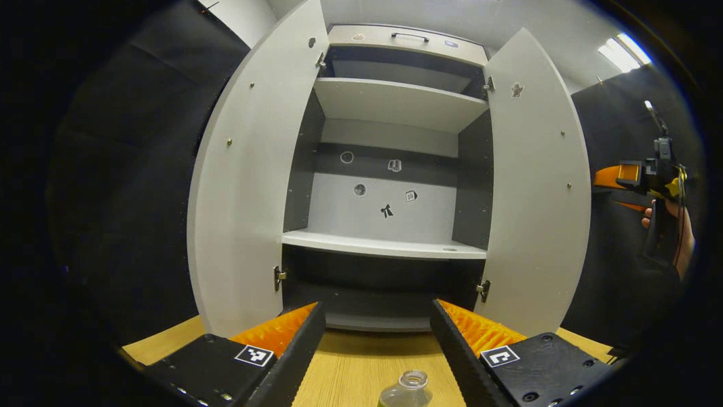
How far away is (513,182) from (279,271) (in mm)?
511

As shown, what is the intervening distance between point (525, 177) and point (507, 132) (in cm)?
13.6

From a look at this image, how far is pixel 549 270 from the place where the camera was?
0.216 metres

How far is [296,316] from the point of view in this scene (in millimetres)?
120

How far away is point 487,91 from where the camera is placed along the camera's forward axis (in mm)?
439

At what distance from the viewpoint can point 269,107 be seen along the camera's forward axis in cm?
28.7

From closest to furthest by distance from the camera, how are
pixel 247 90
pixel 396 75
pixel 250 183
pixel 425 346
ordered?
1. pixel 247 90
2. pixel 250 183
3. pixel 425 346
4. pixel 396 75

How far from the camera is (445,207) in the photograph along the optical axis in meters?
0.671

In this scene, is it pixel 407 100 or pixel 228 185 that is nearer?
pixel 228 185

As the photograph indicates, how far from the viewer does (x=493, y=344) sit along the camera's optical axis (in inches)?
2.77

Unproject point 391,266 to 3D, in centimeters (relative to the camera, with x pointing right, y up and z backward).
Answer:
(9.3, -22.5, -65.6)

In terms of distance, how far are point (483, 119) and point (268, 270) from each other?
0.656 metres

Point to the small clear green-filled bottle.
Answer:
(403, 403)

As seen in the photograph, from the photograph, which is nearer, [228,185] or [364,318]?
[228,185]

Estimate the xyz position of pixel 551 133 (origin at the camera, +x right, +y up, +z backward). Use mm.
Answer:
(302, 134, -231)

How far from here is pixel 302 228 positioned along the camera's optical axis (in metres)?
0.629

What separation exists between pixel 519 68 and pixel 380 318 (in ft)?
2.367

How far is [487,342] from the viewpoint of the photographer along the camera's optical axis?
73mm
